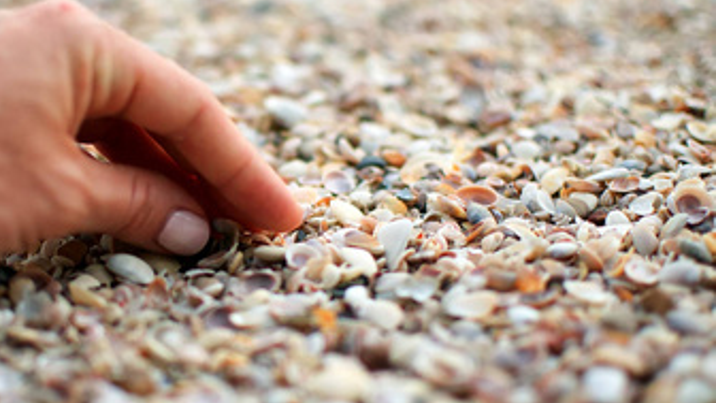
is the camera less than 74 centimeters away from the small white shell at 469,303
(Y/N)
Y
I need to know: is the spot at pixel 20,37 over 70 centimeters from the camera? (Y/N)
N
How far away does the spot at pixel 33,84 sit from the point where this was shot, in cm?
34.2 centimeters
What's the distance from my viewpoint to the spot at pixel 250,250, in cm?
40.0 centimeters
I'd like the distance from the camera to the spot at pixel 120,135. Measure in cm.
39.6 centimeters
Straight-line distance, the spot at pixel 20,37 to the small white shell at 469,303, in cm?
15.5 centimeters
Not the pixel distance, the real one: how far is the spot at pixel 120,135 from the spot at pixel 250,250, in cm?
5.8 centimeters
